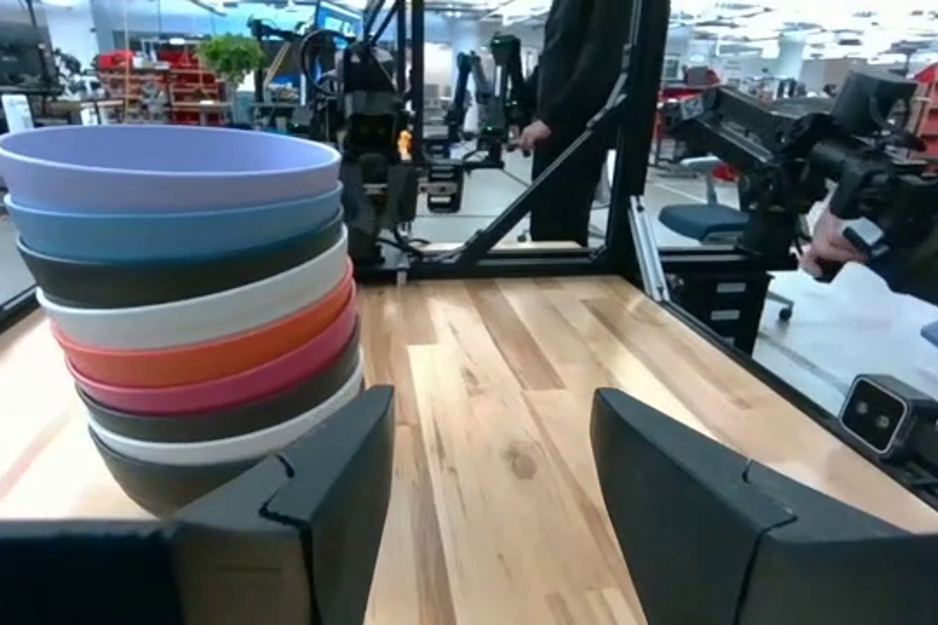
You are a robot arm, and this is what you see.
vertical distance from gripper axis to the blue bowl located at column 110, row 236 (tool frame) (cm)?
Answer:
Up by 1.2 centimeters
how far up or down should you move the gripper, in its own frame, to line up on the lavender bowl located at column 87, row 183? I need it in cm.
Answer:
Up by 3.2 centimeters
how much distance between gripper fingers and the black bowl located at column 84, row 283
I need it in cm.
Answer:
Approximately 19.1 centimeters
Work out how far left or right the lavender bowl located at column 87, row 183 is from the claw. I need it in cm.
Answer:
Left by 14.3 centimeters
